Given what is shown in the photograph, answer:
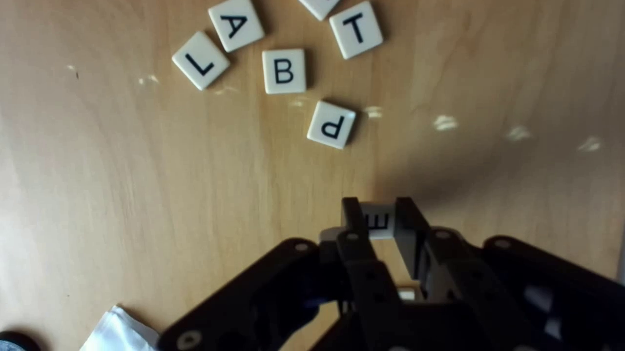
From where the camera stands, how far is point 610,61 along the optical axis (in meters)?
0.163

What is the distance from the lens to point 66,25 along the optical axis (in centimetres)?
15.9

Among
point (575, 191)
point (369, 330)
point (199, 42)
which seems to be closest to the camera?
point (369, 330)

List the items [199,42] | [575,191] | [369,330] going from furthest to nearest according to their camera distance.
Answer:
[575,191]
[199,42]
[369,330]

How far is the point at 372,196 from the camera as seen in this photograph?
0.598 feet

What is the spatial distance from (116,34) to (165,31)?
0.87 inches

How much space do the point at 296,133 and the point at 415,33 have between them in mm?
70

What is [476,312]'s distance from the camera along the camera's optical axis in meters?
0.084

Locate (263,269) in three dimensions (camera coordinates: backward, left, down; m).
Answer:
(-0.107, 0.015, 0.027)

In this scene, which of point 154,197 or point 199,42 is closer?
point 199,42

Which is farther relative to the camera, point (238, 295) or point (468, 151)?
point (468, 151)

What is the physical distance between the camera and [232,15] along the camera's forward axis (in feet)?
0.506

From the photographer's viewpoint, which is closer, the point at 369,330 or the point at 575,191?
the point at 369,330

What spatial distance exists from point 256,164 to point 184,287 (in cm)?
8.2

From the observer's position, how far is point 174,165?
17.7 centimetres

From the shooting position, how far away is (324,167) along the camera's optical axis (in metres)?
0.178

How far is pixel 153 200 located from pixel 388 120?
0.407ft

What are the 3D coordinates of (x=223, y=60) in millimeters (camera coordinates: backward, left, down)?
(-160, 41, -53)

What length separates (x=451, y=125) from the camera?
172 mm

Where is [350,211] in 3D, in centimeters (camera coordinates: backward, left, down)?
(-15.1, -1.5, 1.4)

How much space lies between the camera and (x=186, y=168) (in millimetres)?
178

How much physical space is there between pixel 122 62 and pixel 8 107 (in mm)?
61

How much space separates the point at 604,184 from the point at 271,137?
168 millimetres
